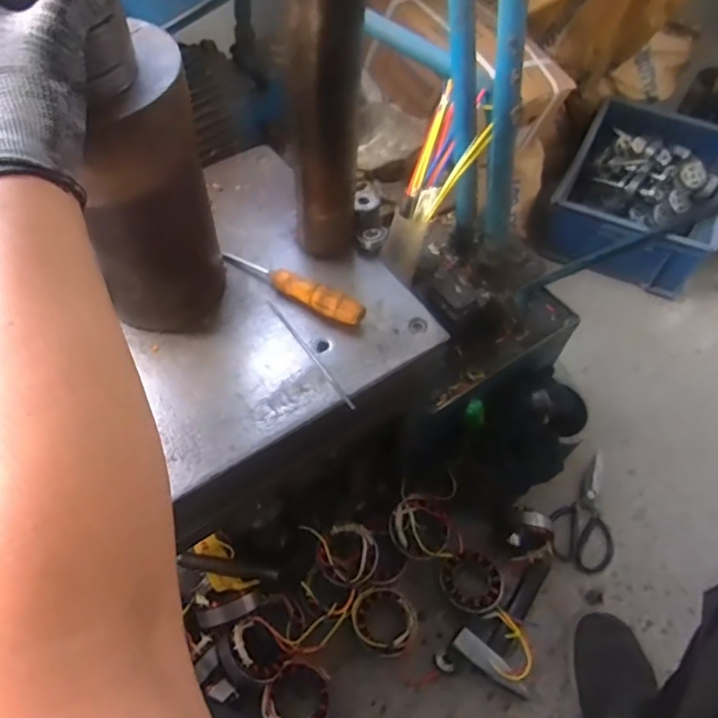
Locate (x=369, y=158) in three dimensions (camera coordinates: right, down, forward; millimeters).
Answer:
(13, -282, 813)

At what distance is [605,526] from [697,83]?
1.08 m

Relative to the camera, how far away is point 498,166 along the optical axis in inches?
25.04

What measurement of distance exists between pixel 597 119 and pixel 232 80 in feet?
2.72

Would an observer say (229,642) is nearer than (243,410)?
No

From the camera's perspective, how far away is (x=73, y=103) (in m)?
0.32

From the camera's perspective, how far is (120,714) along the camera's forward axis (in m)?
0.18

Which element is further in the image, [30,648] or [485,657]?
[485,657]

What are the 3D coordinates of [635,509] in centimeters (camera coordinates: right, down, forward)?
(44.1, 24.1, 96.9)

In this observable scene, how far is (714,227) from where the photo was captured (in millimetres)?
1079

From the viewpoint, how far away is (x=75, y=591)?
0.18m

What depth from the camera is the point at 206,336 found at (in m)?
0.59

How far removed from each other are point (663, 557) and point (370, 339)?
2.119 ft

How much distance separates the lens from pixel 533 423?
807 mm

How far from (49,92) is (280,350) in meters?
0.33

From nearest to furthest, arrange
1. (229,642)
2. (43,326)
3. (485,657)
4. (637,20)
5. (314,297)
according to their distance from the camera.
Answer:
1. (43,326)
2. (314,297)
3. (229,642)
4. (485,657)
5. (637,20)

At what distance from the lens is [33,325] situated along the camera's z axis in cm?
24.1

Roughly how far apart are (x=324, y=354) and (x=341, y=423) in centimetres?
20.9

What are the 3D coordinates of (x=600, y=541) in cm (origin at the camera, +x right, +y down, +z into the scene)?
(36.9, 28.1, 92.6)

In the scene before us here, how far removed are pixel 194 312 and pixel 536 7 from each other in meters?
0.92

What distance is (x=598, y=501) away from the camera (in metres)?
0.96

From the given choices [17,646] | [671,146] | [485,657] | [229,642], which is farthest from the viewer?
[671,146]

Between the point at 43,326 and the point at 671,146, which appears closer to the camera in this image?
the point at 43,326
